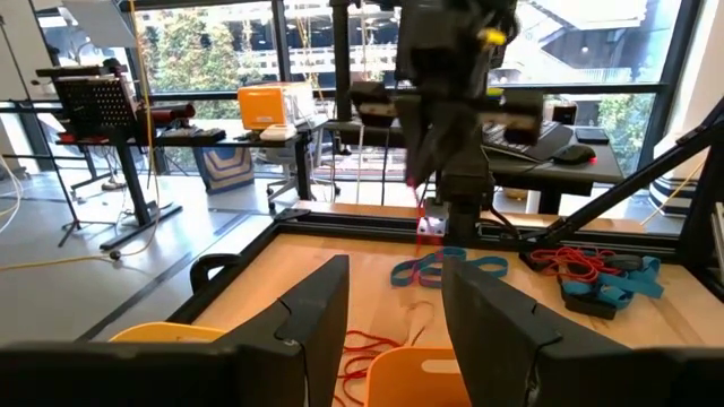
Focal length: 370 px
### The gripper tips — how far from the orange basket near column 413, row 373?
around 26 cm

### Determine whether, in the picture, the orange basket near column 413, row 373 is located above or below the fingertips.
below

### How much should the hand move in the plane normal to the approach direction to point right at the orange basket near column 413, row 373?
3 cm right; 20 cm down

